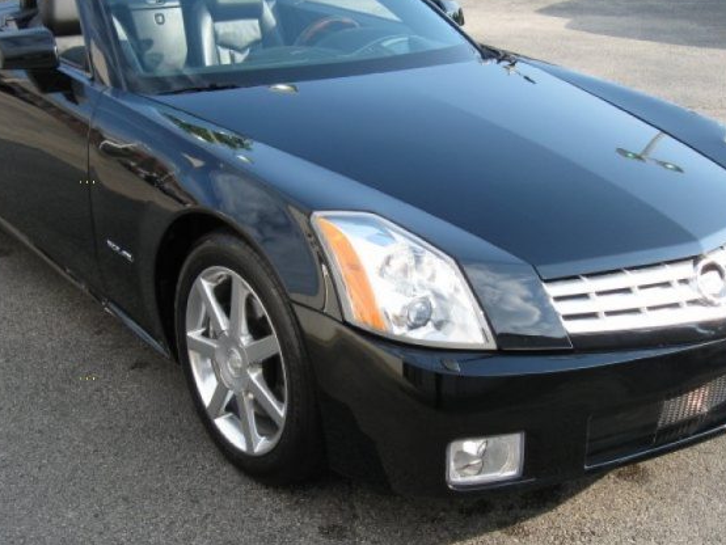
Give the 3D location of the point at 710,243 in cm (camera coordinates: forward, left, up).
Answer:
(287, -88, 7)

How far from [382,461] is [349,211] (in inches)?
24.6

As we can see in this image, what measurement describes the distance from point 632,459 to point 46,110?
2.32 meters

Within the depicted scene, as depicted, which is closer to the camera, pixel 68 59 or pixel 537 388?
pixel 537 388

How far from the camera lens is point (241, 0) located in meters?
4.10

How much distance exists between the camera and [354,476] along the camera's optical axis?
9.26ft

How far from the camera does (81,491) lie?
315 cm

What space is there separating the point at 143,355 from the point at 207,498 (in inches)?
41.1

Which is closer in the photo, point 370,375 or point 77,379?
point 370,375

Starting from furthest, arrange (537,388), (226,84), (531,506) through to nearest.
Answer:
(226,84)
(531,506)
(537,388)

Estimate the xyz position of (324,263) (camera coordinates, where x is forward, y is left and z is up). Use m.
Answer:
(2.74, 0.09, 0.02)

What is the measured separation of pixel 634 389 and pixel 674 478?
688mm

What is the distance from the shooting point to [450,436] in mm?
2610

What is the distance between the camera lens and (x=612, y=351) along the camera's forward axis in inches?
104

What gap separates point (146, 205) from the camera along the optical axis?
3.32 metres

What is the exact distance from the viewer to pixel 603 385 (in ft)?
8.64

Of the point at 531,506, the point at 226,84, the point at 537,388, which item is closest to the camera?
the point at 537,388

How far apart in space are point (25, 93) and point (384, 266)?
193 cm

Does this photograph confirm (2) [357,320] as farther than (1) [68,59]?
No

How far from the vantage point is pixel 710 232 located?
291cm

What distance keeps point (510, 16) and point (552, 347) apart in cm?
1004

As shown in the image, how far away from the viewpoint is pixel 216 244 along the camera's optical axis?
120 inches

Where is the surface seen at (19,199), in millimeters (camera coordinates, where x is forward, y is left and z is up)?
(4258, 1306, 276)
